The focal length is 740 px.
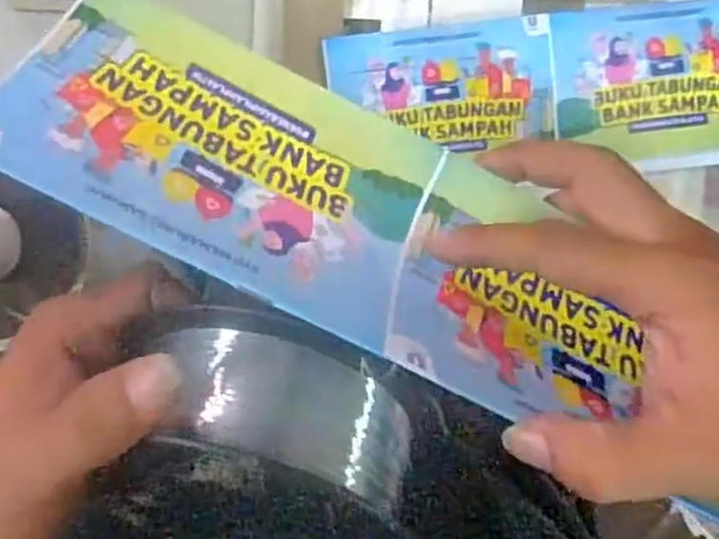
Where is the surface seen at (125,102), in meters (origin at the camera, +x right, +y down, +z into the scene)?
(-0.085, -0.061, 0.259)

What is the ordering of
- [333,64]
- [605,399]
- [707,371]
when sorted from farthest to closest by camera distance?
[333,64] > [605,399] > [707,371]

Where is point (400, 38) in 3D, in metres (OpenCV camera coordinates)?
(0.027, -0.160, 0.504)

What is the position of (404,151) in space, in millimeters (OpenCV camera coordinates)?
(17, -48, 298)

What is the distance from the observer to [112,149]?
243 millimetres

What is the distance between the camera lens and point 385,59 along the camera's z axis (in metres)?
0.502

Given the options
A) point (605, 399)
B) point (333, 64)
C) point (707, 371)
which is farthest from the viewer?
point (333, 64)

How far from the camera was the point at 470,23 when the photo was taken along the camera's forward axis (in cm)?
50.6

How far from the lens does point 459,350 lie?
26.0 cm

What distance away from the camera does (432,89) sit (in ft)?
1.667

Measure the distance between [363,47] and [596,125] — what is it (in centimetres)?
16.8

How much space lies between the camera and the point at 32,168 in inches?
8.69

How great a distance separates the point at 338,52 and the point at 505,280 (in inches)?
10.40

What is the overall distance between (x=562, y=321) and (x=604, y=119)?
273 mm

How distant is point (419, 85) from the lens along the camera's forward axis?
19.93 inches

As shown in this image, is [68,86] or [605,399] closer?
[68,86]

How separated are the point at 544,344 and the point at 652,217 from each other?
0.197ft

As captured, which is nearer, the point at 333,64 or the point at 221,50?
the point at 221,50

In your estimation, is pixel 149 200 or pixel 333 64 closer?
pixel 149 200

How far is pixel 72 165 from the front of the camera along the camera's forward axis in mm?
230

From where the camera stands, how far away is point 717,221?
55.3 centimetres

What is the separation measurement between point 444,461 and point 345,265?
0.081 meters

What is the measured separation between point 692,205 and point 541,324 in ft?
1.019
